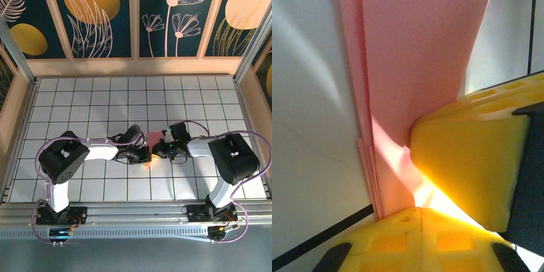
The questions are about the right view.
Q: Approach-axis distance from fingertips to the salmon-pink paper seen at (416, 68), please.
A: 0.9 cm.
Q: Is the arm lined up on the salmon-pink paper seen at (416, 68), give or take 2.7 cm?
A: No.
